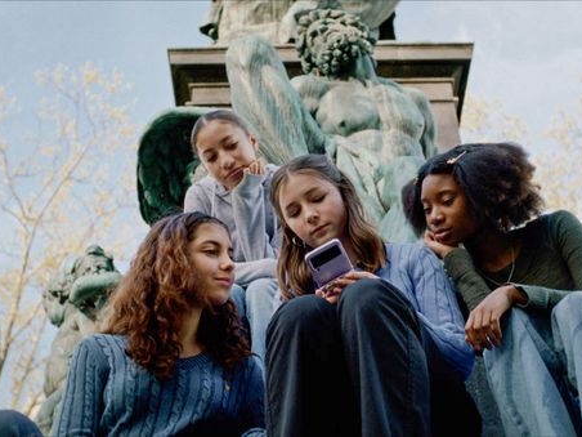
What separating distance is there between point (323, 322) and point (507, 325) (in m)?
0.50

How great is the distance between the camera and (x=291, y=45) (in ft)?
20.8

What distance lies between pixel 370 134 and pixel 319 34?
67 cm

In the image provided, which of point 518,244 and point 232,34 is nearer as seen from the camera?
point 518,244

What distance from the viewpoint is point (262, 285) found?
3.25 meters

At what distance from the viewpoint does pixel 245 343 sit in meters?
2.87

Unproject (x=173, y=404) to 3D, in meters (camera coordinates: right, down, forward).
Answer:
(-0.32, 0.50, 2.67)

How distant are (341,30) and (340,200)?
2713 millimetres

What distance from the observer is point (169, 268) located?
2.86 m

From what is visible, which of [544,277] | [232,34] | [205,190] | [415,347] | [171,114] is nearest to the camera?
[415,347]

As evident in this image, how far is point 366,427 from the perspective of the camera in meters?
2.09

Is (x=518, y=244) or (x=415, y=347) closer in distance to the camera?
(x=415, y=347)

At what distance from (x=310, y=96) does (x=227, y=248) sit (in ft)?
8.62

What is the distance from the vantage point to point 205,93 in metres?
6.27

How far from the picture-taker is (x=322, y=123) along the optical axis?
5.44m

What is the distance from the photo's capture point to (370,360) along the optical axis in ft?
7.18

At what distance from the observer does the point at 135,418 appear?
8.69 ft

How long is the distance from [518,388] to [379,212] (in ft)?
7.90

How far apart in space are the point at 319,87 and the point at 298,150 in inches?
25.3

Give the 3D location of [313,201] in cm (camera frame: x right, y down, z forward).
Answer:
(7, -5, 295)

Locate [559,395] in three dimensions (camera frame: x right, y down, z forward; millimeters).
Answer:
(631, 415, 2334)

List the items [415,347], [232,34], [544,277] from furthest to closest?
[232,34] → [544,277] → [415,347]
